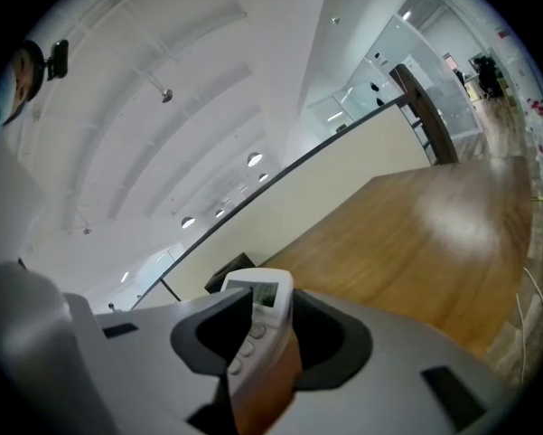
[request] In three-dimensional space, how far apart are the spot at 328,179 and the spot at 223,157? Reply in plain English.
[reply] 435 cm or so.
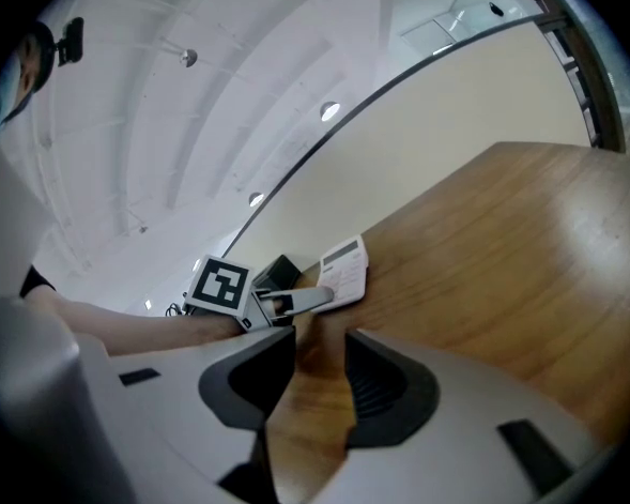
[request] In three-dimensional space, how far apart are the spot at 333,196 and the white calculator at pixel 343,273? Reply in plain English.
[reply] 22 cm or so.
